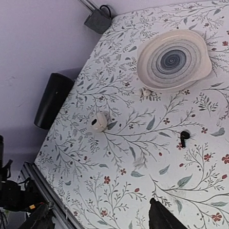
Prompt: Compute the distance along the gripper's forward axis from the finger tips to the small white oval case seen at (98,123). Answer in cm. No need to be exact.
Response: 34 centimetres

